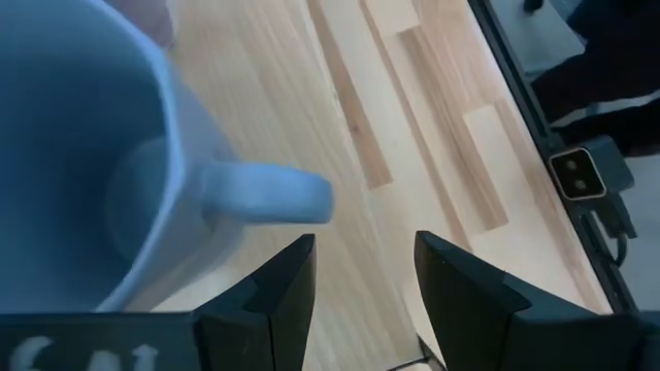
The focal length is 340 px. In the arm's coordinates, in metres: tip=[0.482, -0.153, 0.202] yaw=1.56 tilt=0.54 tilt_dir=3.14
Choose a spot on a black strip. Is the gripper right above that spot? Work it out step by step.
Black strip: pixel (615, 288)
Going straight down, the gripper lands at: (355, 250)
Gap right in the picture: about 0.245 m
Gap up in the picture: about -0.032 m
Picture right, in the arm's axes = (cos(yaw), sin(yaw)) = (cos(1.56), sin(1.56)) = (0.011, 1.000)
Picture up, in the arm's axes = (-sin(yaw), cos(yaw)) = (-1.000, 0.011)
Move = gap right * picture right + gap up * picture up = 0.245 * (0.011, 1.000) + (-0.032) * (-1.000, 0.011) = (0.035, 0.245) m
Target = tip + move = (0.482, -0.153) + (0.035, 0.245) = (0.517, 0.092) m
Distance to move = sqrt(0.035^2 + 0.245^2) = 0.247 m
Lined up (within 0.02 m)? 0.247 >= 0.02, so no
